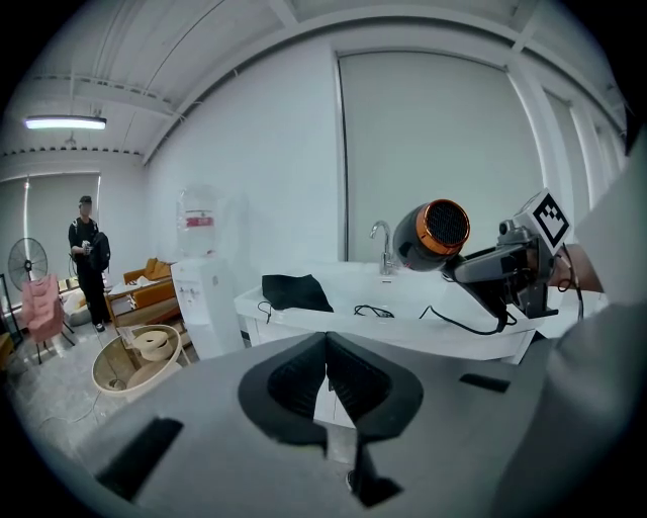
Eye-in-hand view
How far away does the bag near <294, 292> sit from the point where this was shot? (Unit: cm)
Answer:
49.9
Give the depth of the surface at <309, 255> relative to the camera. (Unit: cm)
Answer:
90.2
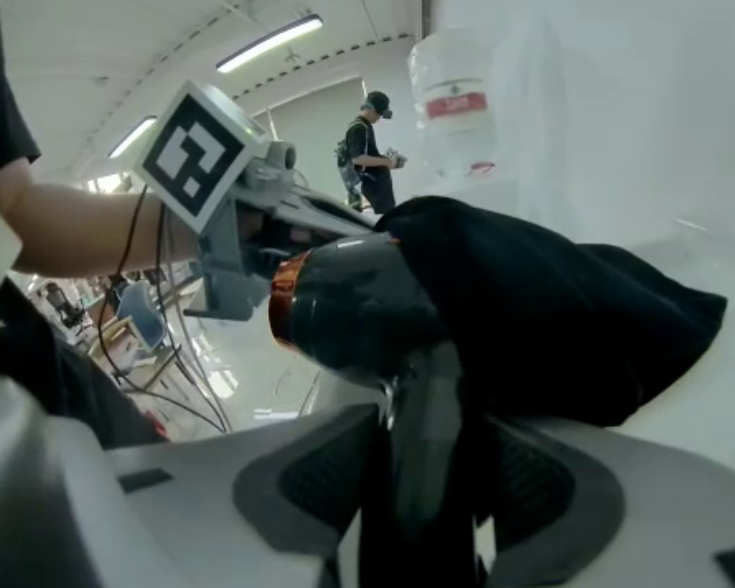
How far away does the hair dryer near <355, 303> sit from the point where this was shot? (Unit: cm)
Answer:
9.8
Give the depth of the surface at <430, 129> relative to the camera. (Unit: cm)
Answer:
68.9
